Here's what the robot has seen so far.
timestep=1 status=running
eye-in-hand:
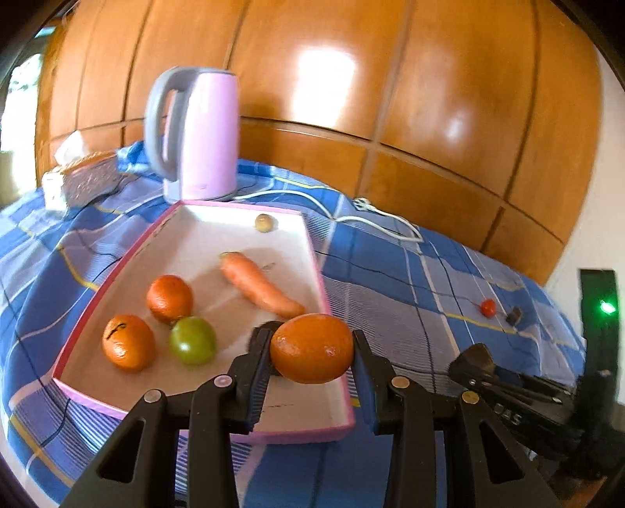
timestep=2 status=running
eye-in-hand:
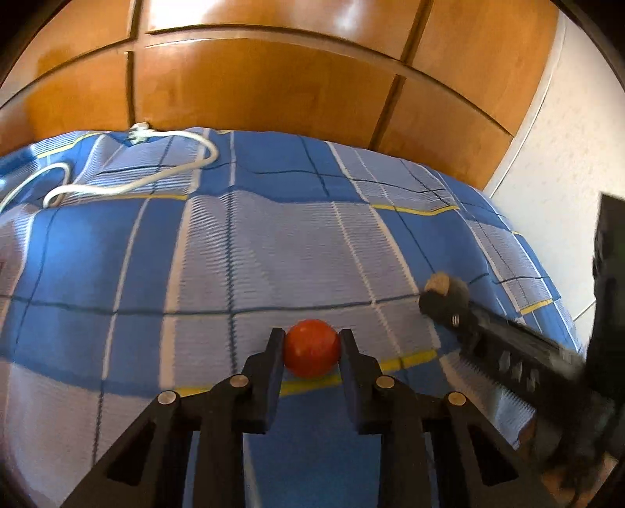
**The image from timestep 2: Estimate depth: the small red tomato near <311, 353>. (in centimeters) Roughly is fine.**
11 cm

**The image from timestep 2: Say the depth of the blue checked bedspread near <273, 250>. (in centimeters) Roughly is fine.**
17 cm

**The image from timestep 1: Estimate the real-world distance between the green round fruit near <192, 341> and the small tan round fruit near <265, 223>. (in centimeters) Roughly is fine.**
22 cm

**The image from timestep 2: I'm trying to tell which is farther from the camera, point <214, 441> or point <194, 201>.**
point <194, 201>

